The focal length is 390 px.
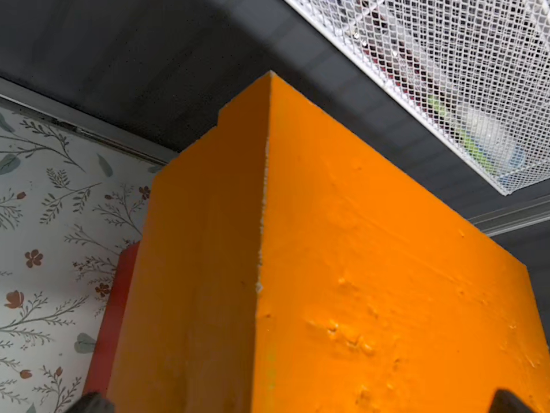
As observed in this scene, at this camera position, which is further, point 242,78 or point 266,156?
point 242,78

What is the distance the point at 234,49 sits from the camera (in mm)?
421

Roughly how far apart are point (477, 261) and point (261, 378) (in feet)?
0.740

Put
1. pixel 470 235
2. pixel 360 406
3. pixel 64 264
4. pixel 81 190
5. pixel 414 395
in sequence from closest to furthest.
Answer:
pixel 360 406
pixel 414 395
pixel 470 235
pixel 64 264
pixel 81 190

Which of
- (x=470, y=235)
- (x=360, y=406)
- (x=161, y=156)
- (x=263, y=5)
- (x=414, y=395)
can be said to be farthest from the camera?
(x=161, y=156)

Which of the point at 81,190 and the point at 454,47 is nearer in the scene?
the point at 454,47

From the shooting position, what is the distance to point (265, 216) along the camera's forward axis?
14.8cm

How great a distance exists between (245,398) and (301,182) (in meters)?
0.083

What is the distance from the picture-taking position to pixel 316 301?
0.502 ft

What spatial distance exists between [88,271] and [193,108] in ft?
0.726

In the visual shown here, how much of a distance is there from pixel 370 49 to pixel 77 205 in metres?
0.362

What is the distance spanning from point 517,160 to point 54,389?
51.4 centimetres

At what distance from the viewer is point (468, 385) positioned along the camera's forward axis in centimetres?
21.7

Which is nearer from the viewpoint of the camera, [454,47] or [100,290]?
[454,47]

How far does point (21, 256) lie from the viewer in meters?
0.402

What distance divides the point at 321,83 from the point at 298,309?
372 mm

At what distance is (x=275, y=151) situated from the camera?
0.163 metres

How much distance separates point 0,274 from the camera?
38.6 centimetres

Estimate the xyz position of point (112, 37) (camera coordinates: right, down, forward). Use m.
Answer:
(-0.169, -0.166, 0.407)

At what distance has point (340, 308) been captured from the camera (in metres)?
0.161

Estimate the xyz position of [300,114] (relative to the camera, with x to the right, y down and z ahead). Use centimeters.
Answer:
(1.3, -4.1, 18.3)

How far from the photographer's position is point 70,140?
46.7 centimetres

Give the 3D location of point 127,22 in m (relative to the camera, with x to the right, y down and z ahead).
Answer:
(-0.147, -0.173, 0.389)
